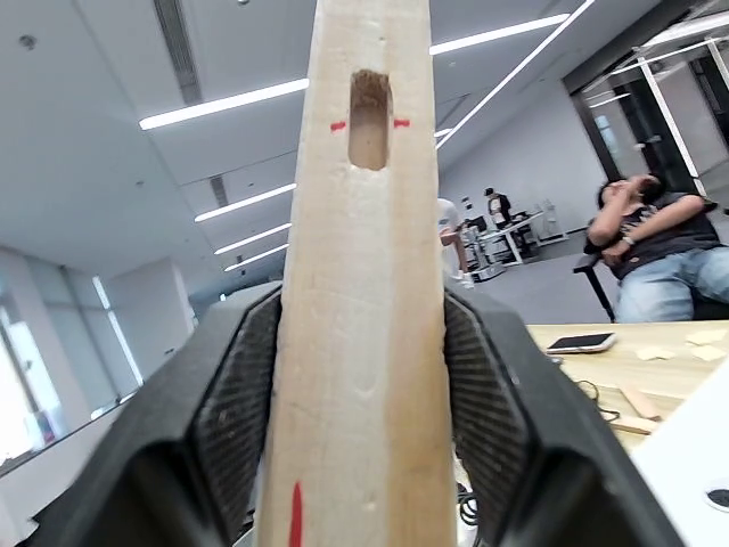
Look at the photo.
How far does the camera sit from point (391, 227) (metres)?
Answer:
0.086 metres
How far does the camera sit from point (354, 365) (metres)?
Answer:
0.075 metres
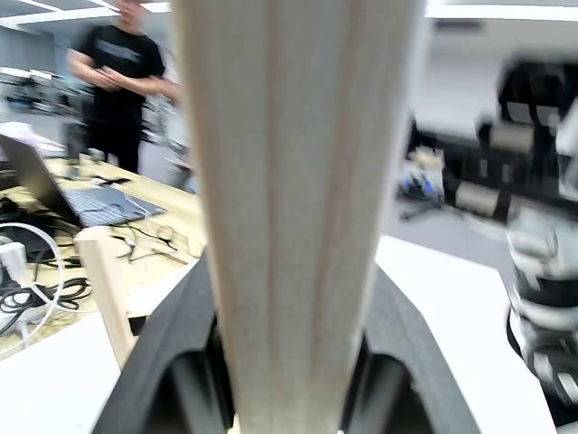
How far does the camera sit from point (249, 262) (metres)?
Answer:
0.047 metres
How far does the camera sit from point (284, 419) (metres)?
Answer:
0.068 metres
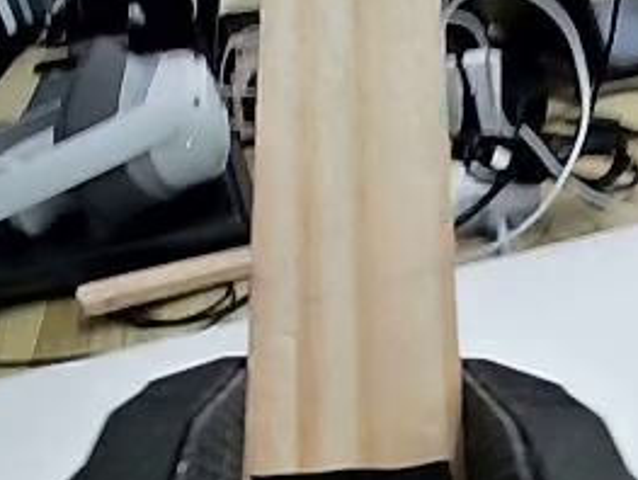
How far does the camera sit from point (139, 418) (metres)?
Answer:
0.077 metres
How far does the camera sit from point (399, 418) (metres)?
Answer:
0.092 metres
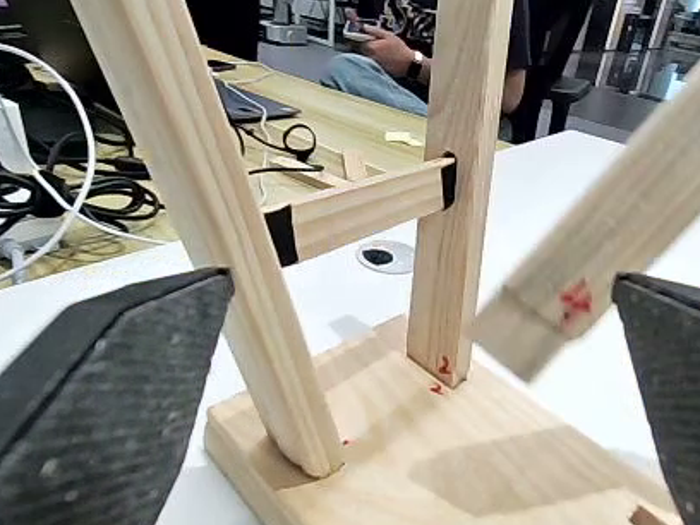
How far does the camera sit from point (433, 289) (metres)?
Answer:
0.274 metres
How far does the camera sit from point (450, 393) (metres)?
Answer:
0.280 metres
